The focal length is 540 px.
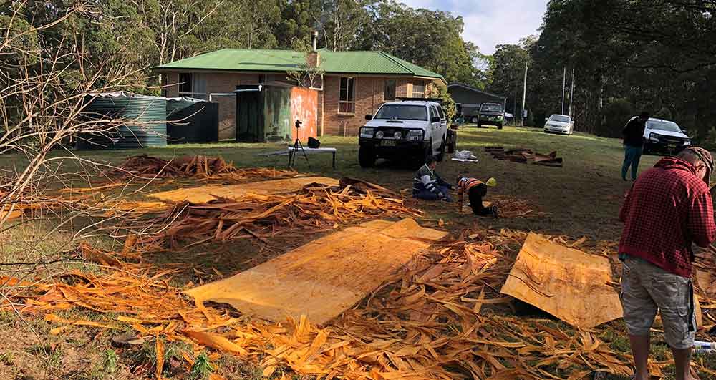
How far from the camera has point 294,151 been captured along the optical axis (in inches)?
575

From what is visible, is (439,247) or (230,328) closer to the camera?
(230,328)

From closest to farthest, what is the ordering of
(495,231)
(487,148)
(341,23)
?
(495,231), (487,148), (341,23)

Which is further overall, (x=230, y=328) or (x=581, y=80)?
(x=581, y=80)

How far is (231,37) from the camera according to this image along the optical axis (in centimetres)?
5053

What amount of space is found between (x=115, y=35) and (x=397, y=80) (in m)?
15.2

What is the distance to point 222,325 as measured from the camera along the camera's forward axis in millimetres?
4203

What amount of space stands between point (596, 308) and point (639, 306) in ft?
4.95

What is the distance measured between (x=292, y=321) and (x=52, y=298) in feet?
6.69

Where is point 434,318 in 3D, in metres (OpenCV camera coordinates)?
(0.67, 1.13, 4.69)

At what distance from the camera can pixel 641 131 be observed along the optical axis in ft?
42.2

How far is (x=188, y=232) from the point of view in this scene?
7.04 meters

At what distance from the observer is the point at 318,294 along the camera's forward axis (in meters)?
5.04

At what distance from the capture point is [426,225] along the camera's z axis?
823 centimetres

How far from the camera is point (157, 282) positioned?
17.2 ft

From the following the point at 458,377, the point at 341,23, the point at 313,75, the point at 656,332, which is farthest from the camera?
the point at 341,23

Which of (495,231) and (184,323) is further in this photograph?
(495,231)

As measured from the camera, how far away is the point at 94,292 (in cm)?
472

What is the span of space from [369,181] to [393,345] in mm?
8525

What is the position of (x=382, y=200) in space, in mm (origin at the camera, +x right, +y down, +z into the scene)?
(448, 182, 9711)

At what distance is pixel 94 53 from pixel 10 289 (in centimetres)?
2832

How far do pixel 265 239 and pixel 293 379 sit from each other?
12.0 feet

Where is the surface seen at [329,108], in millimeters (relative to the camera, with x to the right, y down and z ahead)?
(-1629, -4584, 30062)
